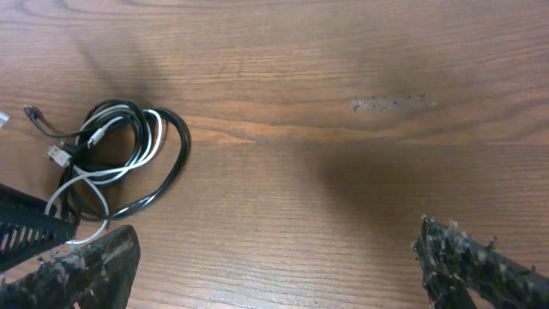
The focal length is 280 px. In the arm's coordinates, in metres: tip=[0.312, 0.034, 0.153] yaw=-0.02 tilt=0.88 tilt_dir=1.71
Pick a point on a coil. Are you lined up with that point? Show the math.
Coil: at (129, 163)
Going straight down, the gripper lands at: (306, 272)
Gap right in the picture ≈ -0.183 m
Gap up in the picture ≈ 0.106 m
Picture right, in the arm's axes = (cos(yaw), sin(yaw)) = (cos(-0.02), sin(-0.02)) = (1.000, -0.020)
Picture up, in the arm's axes = (-sin(yaw), cos(yaw)) = (0.020, 1.000)
Move = gap right · picture right + gap up · picture up = -0.183 · (1.000, -0.020) + 0.106 · (0.020, 1.000) = (-0.181, 0.110) m
New position = tip + move = (0.312, 0.034) + (-0.181, 0.110) = (0.131, 0.144) m
Distance to move = √((-0.181)² + 0.110²) = 0.212 m
Lined up (within 0.02 m)? 0.212 ≥ 0.02, so no
